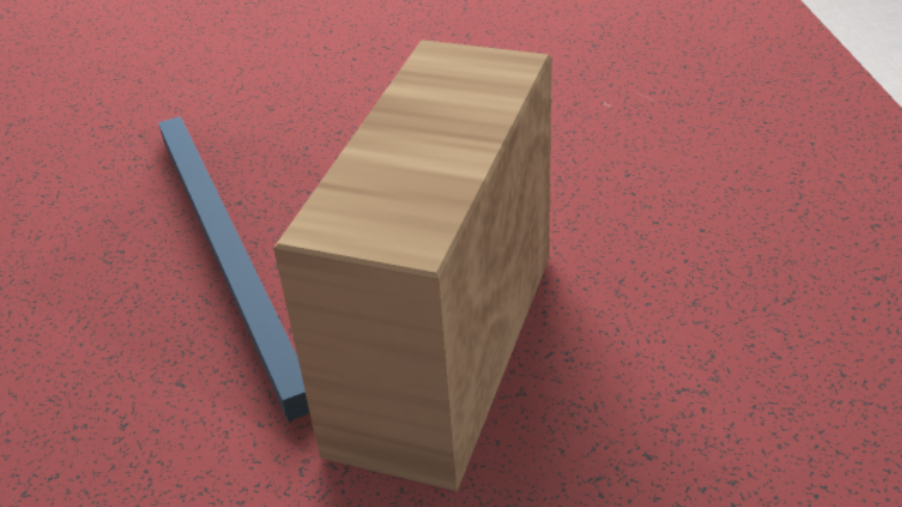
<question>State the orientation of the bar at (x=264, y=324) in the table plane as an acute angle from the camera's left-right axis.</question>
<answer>65 degrees</answer>
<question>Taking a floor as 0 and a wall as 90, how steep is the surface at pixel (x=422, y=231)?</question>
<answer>0 degrees</answer>
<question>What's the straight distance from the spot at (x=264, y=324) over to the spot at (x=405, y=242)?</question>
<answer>8.8 cm</answer>
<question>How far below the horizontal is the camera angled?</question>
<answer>40 degrees</answer>
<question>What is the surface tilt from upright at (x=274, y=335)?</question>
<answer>90 degrees</answer>
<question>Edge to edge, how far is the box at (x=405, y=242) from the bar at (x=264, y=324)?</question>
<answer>0.7 cm</answer>
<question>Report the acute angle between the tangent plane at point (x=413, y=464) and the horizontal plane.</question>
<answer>90 degrees</answer>
